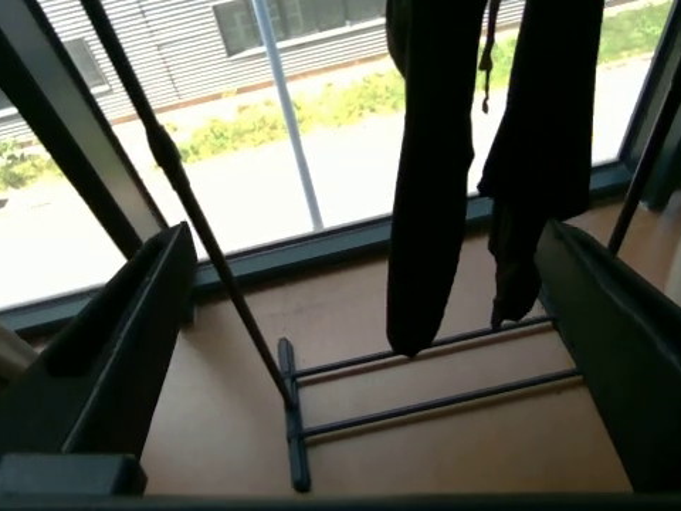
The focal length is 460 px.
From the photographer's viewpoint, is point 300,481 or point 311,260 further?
point 311,260

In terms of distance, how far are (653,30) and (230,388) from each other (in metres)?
1.46

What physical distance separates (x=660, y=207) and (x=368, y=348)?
1.02m

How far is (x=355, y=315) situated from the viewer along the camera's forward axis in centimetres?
133.6

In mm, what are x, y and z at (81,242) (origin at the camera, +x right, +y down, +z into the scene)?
(-702, -37, 1225)

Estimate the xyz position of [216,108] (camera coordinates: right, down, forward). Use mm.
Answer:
(-319, -378, 1168)

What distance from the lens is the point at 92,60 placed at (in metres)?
1.03

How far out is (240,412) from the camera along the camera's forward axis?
1198 millimetres

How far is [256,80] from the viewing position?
113.4cm

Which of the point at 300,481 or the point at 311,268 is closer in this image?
the point at 300,481

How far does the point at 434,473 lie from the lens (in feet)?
3.38

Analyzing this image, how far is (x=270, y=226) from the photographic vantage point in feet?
4.86

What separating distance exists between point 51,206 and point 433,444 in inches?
43.31

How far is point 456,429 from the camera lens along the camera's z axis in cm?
109.2

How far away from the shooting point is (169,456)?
114.7cm

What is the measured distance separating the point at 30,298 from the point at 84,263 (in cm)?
21.9

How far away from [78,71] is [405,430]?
1126 millimetres

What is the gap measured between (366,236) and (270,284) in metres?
0.35

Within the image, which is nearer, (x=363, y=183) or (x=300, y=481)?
(x=300, y=481)

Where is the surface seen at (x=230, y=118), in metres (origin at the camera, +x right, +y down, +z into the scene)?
(-0.289, -0.360, 1.196)

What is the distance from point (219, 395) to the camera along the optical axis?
4.058 feet
